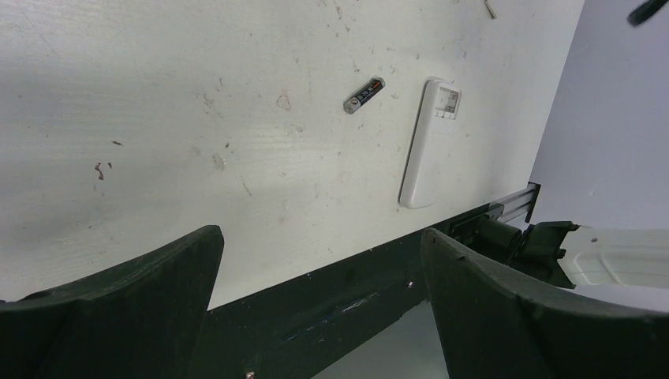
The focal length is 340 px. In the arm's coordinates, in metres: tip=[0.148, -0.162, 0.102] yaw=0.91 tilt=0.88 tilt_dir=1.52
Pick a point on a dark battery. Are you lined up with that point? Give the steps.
Dark battery: at (375, 86)
Going straight down, the gripper lands at: (217, 175)
Gap right in the picture ≈ 0.136 m
Gap up in the picture ≈ 0.043 m
Picture right, in the arm's axes = (cos(yaw), sin(yaw)) = (cos(0.91), sin(0.91)) = (0.614, 0.790)
Picture up, in the arm's axes = (-sin(yaw), cos(yaw)) = (-0.790, 0.614)
Move = gap right × picture right + gap up × picture up = 0.136 × (0.614, 0.790) + 0.043 × (-0.790, 0.614) = (0.050, 0.134) m
Goal = tip + move = (0.148, -0.162) + (0.050, 0.134) = (0.198, -0.028) m
Distance to move = √(0.050² + 0.134²) = 0.143 m
Lined up (within 0.02 m)? 0.143 ≥ 0.02, so no
